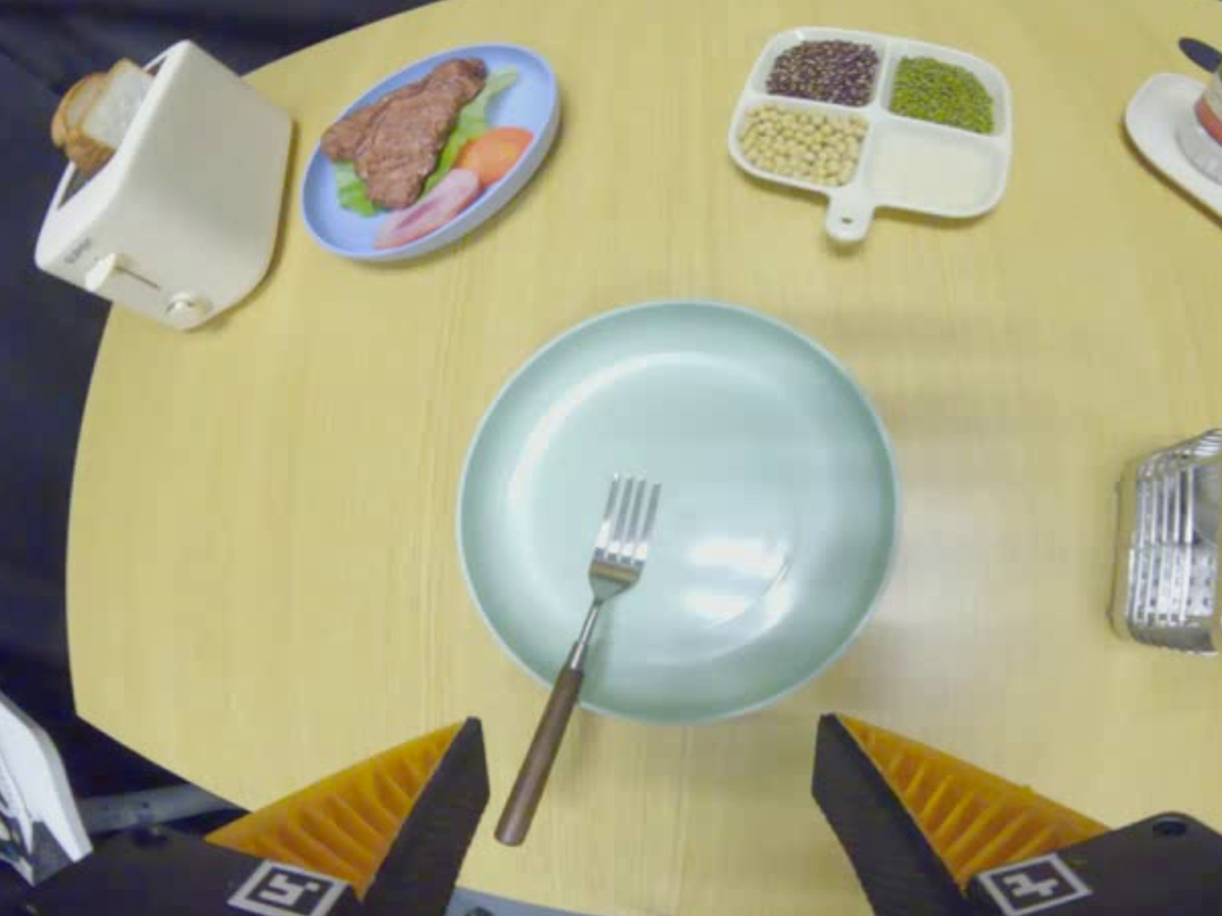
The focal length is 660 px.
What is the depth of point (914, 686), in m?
0.258
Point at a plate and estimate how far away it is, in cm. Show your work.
Pixel: (770, 392)
Endpoints: (457, 513), (898, 513)
Apparent size = 898 − 457 = 441 px
Physical size ≈ 20.0 cm
Distance from the camera = focal length × physical size / apparent size = 660 × 20.0 / 441 = 29.9 cm
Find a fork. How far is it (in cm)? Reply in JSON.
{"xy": [586, 627], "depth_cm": 28.1}
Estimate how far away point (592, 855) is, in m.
0.265
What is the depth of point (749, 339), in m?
0.299
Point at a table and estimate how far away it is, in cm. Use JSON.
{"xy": [260, 515], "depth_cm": 35.4}
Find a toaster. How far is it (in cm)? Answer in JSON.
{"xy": [168, 188], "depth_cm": 28.4}
